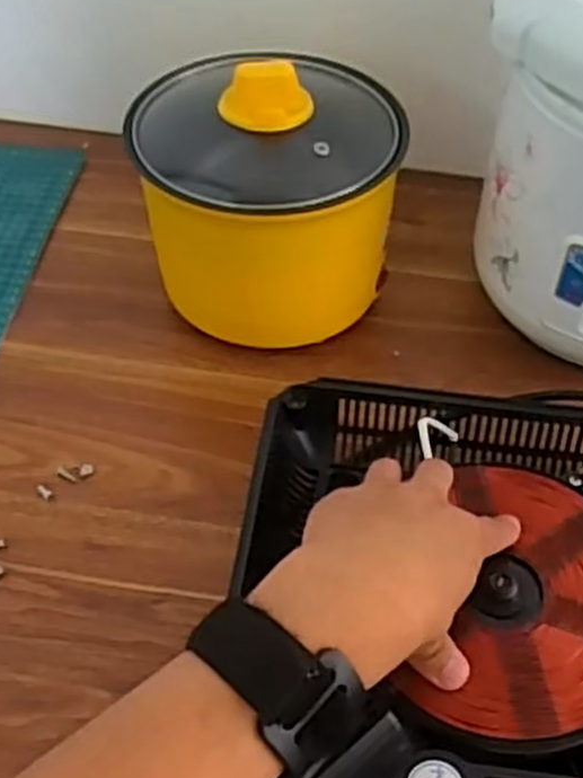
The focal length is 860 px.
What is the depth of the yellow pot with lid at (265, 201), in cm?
56.5
